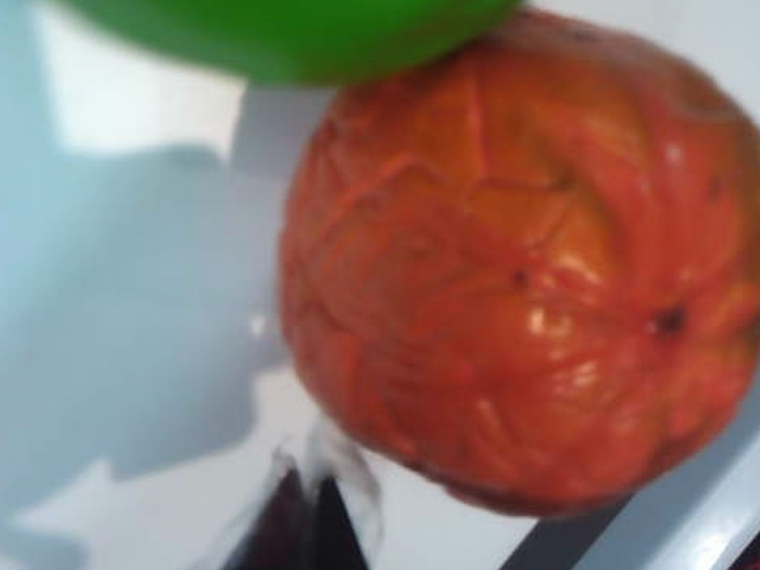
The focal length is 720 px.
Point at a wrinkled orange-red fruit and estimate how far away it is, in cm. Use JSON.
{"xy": [529, 235], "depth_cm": 8.0}
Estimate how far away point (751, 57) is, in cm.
16.8
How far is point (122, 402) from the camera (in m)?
0.137
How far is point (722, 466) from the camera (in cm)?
24.7
